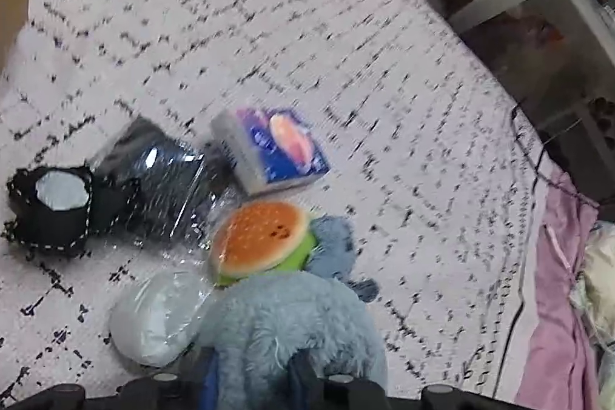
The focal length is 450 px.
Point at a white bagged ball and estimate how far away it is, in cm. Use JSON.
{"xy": [156, 326], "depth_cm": 17.3}
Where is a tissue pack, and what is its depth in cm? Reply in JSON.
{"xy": [275, 147], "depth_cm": 25.5}
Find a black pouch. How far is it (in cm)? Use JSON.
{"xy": [53, 211], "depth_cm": 18.9}
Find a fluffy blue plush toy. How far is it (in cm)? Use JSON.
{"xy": [290, 326], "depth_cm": 14.4}
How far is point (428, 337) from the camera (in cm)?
30.1
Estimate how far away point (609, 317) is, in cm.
46.3
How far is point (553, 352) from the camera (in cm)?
40.5
